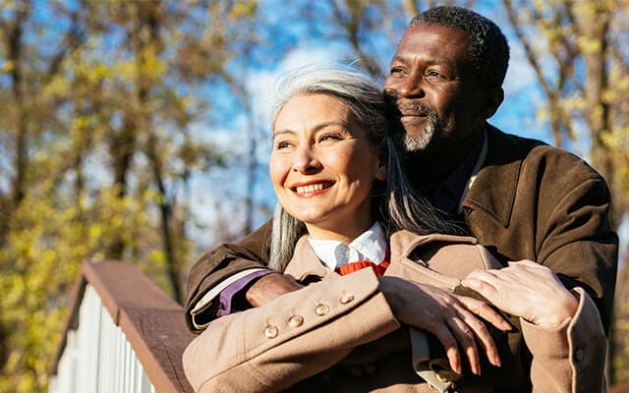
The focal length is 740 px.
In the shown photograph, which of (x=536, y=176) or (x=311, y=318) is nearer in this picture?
(x=311, y=318)

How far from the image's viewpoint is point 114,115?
1105cm

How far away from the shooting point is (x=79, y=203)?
394 inches

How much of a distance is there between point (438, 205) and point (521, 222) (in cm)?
29

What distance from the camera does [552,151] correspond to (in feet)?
7.88

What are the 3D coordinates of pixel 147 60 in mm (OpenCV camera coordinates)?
(-2497, -2041, 11164)

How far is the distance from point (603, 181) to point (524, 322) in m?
0.80

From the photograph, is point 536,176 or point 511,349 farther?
point 536,176

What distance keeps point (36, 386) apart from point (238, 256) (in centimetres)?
774

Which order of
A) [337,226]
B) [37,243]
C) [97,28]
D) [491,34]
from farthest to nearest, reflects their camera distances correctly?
[97,28]
[37,243]
[491,34]
[337,226]

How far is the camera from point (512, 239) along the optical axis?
7.39 ft

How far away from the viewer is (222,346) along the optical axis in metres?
1.70

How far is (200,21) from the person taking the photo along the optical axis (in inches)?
484

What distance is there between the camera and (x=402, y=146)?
2.45m

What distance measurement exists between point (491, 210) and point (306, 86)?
2.26ft

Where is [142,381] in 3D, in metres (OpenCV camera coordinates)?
(-0.57, 0.62, 2.47)

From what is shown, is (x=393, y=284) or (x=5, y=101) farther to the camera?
(x=5, y=101)

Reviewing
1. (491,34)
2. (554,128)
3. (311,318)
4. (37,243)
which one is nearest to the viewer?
(311,318)

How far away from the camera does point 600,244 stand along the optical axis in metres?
2.09

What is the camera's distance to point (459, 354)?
1702 millimetres

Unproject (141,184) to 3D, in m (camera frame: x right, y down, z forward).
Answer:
(-2.82, -0.20, 12.09)

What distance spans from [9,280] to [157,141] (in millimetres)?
3156

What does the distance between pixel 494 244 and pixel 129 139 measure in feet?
32.2
